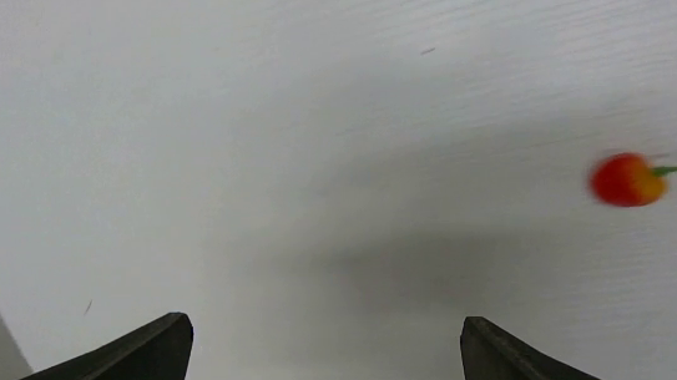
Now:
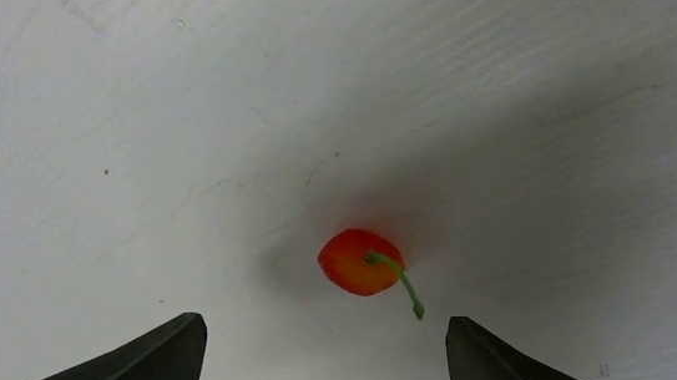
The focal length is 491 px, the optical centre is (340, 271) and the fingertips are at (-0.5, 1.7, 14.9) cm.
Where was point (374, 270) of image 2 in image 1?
[656, 182]
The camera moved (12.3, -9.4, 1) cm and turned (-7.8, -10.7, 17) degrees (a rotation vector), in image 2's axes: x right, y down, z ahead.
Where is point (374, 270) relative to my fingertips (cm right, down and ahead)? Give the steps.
Same point in image 1: (656, 182)
Lens distortion: small
With the camera's turn undone = (656, 182) rotated by (7.8, 10.7, -17) degrees = (764, -33)
Parallax in x = 764 - 374 = 390 px
Pixels from centre = 764 - 340 = 424 px
Depth = (focal length · move right - pixels from centre · move ahead) / parallax = (491 · 12.3 - 424 · 1) / 390 = (6039.3 - 424) / 390 = 5615.3 / 390 = 14.4 cm
Right of the camera = (x - centre x) · depth / focal length = (374 - 340) · 14.4 / 491 = 1.0 cm
Down from the camera = (y - centre y) · depth / focal length = (270 - 271) · 14.4 / 491 = 0.0 cm
Offset = (right, down, depth) - fingertips = (1.0, 0.0, 14.4) - (-0.5, 1.7, 14.9) = (1.5, -1.7, -0.5) cm
Between the fingers? maybe
